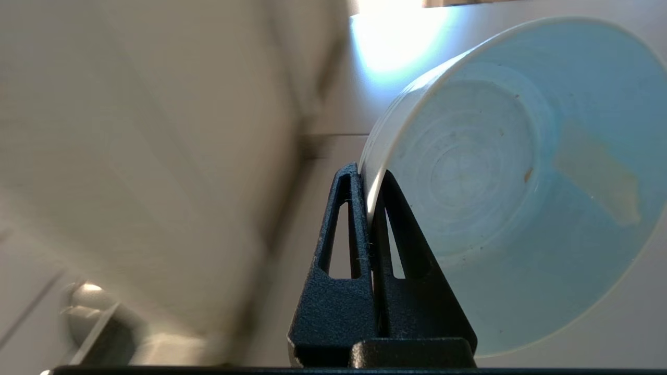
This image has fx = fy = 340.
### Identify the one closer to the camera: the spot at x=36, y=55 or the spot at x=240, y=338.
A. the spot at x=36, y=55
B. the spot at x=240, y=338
A. the spot at x=36, y=55

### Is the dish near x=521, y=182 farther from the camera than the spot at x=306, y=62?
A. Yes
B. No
B. No

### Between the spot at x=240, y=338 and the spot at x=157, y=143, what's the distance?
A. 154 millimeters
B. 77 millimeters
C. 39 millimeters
A. 154 millimeters

